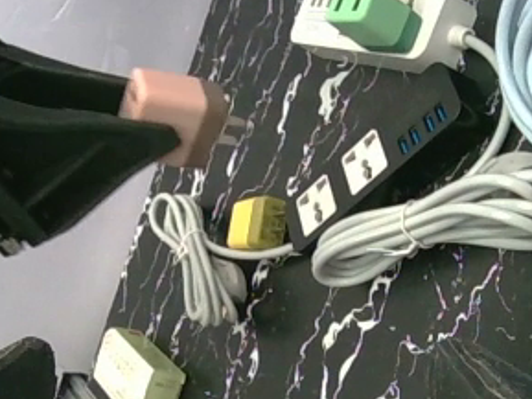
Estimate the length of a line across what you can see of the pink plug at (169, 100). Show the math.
True span ≈ 5.0 cm
Edge pixels: (141, 68), (211, 148)
Span in pixels = sqrt((211 - 141)^2 + (148 - 68)^2) = 106 px
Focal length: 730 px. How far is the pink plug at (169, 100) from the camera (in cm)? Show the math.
Distance = focal length * true span / span in pixels = 730 * 5.0 / 106 = 34.4 cm
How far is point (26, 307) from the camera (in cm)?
78.3
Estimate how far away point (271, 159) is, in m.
0.612
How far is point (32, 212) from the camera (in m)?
0.323
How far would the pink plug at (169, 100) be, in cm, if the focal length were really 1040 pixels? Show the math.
Distance = focal length * true span / span in pixels = 1040 * 5.0 / 106 = 49.1 cm
